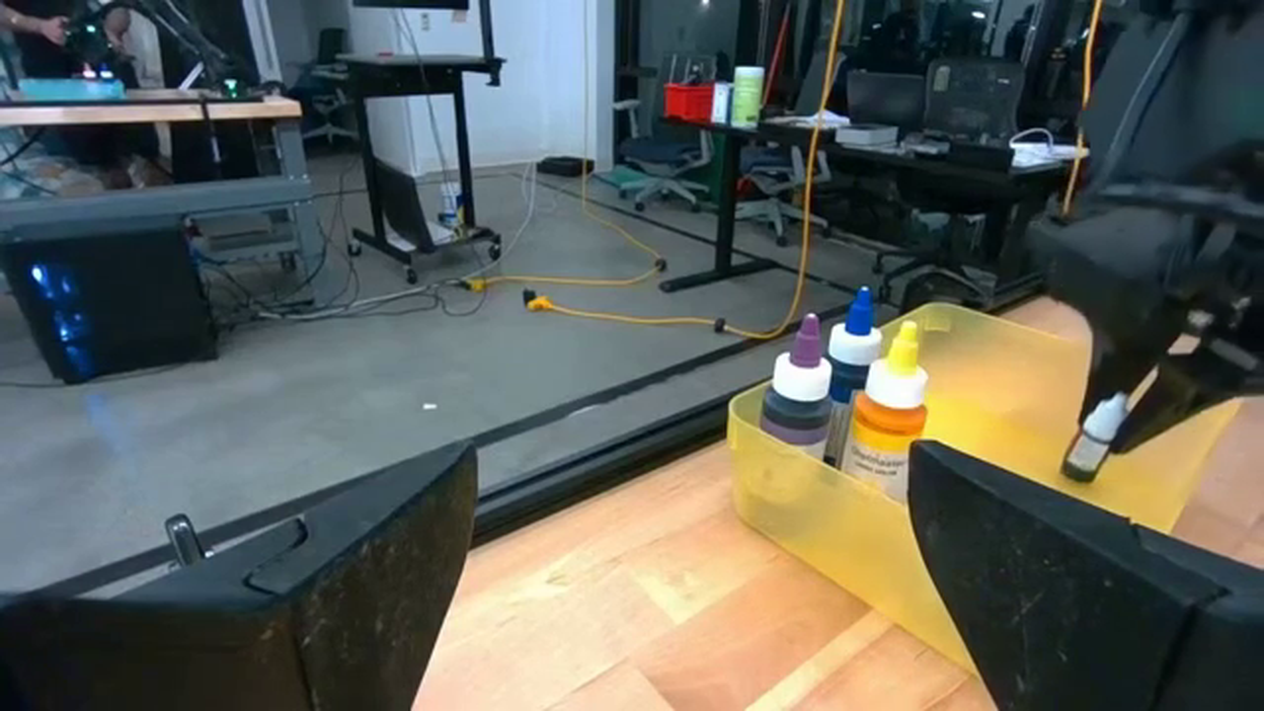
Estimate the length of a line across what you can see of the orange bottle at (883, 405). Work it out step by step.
Real span ≈ 3.2 cm
Edge pixels: (858, 399), (925, 416)
Span in the image = √((925 − 858)² + (416 − 399)²) = 69 px
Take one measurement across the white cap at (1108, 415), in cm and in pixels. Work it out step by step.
Real span ≈ 2.9 cm
Edge pixels: (1094, 438), (1123, 393)
Span in the image = √((1123 − 1094)² + (438 − 393)²) = 54 px
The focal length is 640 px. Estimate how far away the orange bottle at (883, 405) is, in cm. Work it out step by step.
Depth = focal length × real span / span in the image = 640 × 3.2 / 69 = 29.7 cm
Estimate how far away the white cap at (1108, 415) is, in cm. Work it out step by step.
Depth = focal length × real span / span in the image = 640 × 2.9 / 54 = 34.4 cm
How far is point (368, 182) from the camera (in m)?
3.035
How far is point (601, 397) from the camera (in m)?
2.111
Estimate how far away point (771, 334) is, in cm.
257.4
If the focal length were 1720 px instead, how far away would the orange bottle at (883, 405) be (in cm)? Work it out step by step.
Depth = focal length × real span / span in the image = 1720 × 3.2 / 69 = 79.8 cm
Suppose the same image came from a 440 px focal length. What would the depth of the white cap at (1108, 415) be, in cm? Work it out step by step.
Depth = focal length × real span / span in the image = 440 × 2.9 / 54 = 23.6 cm
